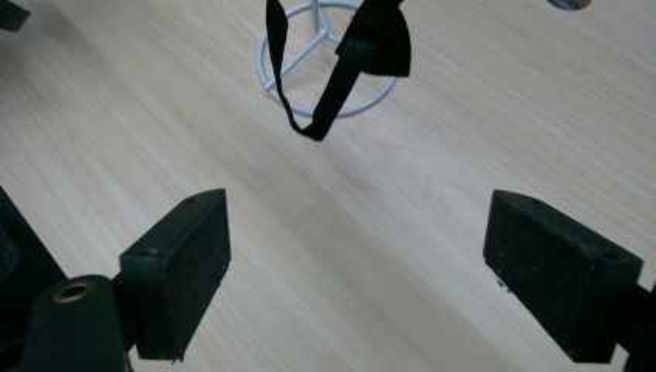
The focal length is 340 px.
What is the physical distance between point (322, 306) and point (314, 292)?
11mm

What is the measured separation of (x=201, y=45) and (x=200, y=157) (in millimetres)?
123

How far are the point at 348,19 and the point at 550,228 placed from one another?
320mm

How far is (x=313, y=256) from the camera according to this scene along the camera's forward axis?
0.258m

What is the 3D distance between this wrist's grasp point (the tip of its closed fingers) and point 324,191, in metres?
0.164

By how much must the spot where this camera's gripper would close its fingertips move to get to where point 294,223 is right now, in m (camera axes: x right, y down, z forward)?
(-0.035, 0.024, 0.155)

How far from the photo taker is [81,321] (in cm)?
5.3

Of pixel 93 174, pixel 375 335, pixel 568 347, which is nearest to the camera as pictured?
pixel 568 347

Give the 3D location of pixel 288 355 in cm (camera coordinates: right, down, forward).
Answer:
(-2.7, 12.0, 23.6)

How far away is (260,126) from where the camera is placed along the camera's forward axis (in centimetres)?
29.9

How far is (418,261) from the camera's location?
0.838 ft

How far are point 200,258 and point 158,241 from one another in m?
0.012

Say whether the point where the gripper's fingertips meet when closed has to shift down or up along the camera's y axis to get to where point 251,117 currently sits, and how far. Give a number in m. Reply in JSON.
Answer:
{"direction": "up", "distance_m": 0.068}

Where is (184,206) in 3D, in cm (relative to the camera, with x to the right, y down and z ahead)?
(-3.6, 0.5, 8.4)

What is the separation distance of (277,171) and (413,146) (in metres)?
0.118

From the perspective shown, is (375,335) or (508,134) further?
(508,134)

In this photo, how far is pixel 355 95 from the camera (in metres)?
0.306

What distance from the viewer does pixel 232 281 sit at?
0.254 metres

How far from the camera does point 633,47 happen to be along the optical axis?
0.315 metres

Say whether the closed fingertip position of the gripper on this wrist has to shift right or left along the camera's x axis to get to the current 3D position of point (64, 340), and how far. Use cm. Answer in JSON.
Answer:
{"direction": "left", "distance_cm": 4.7}

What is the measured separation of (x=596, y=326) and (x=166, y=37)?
391mm

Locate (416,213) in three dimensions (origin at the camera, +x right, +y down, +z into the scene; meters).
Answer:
(0.071, 0.022, 0.268)

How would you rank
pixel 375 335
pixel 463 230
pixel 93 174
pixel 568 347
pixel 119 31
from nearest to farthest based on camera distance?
pixel 568 347 → pixel 375 335 → pixel 463 230 → pixel 93 174 → pixel 119 31

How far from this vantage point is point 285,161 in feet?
0.939

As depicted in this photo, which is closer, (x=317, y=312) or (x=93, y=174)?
(x=317, y=312)

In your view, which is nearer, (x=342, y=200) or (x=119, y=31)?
(x=342, y=200)

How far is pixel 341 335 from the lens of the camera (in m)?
0.239
